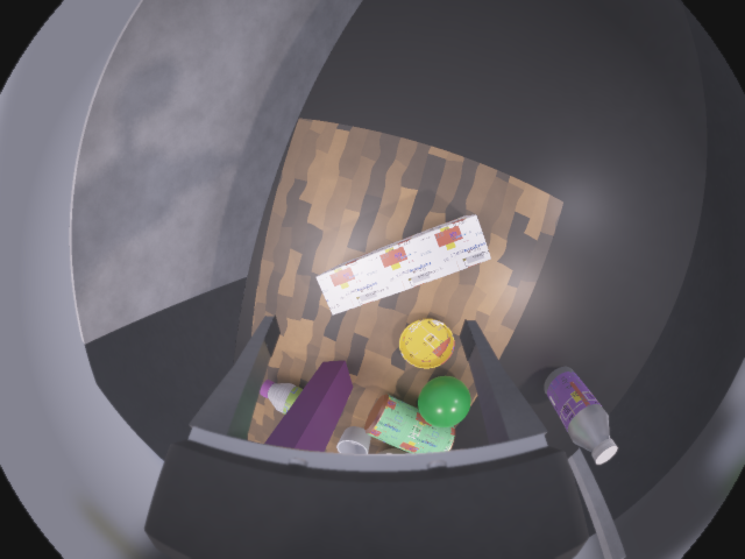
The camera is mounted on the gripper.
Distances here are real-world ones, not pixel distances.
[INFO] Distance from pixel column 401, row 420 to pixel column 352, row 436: 113 millimeters
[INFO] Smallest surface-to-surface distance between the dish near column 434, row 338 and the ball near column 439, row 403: 15 millimeters
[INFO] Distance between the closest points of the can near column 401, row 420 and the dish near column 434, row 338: 59 millimeters
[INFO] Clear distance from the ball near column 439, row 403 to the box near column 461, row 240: 135 millimeters
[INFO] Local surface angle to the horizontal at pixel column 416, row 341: 0 deg
